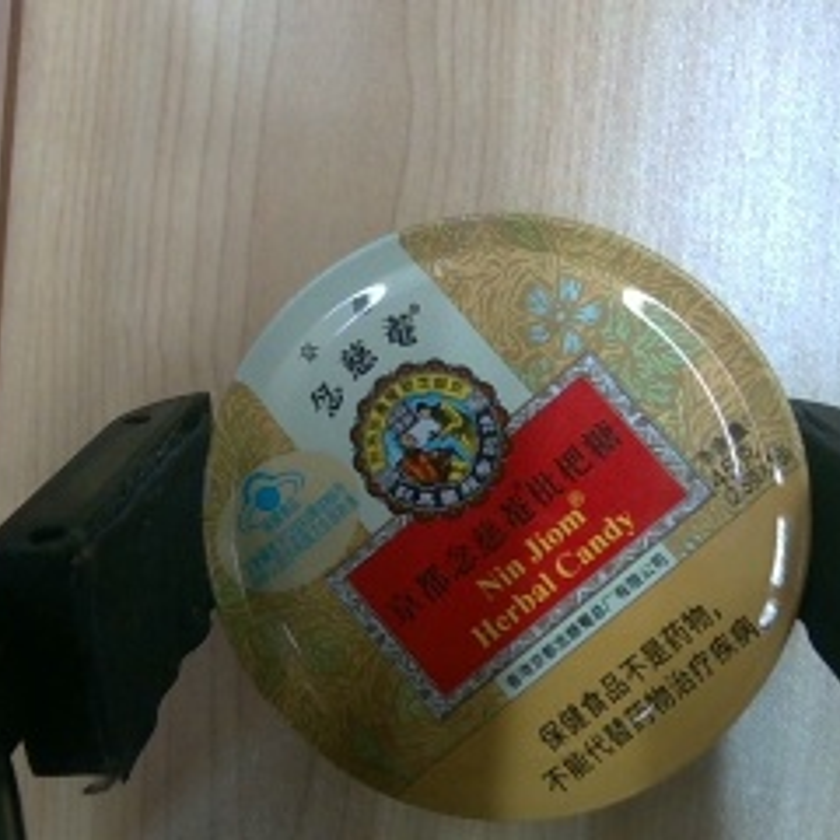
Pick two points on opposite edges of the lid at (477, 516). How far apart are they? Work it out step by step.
Actual size ≈ 6.6 cm
Edge pixels: (208, 516), (806, 516)
Size in the image = 806 - 208 = 598 px
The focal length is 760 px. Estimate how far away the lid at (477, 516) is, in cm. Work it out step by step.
Distance = focal length · actual size / size in the image = 760 · 6.6 / 598 = 8.4 cm
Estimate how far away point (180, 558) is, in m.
0.082
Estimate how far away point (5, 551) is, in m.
0.065
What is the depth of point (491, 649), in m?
0.083
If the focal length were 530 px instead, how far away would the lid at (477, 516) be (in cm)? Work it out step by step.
Distance = focal length · actual size / size in the image = 530 · 6.6 / 598 = 5.8 cm
